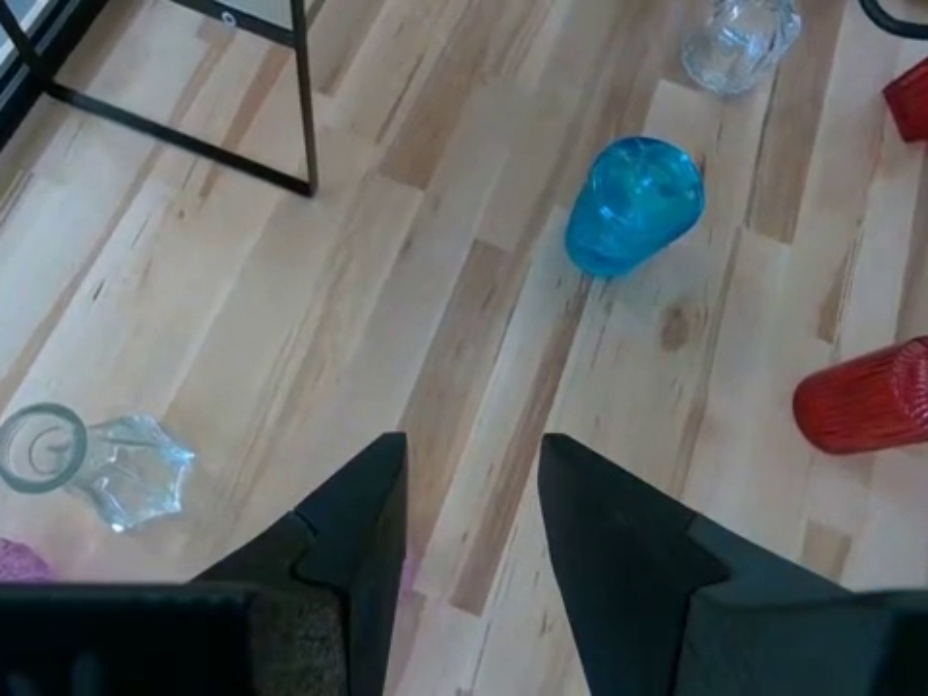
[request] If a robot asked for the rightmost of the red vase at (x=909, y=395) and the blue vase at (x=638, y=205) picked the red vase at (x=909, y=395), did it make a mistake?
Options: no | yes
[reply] no
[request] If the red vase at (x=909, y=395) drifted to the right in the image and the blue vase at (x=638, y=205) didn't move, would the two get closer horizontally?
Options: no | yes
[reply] no
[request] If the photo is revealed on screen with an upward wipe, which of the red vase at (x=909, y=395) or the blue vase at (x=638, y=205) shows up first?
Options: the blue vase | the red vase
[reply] the red vase
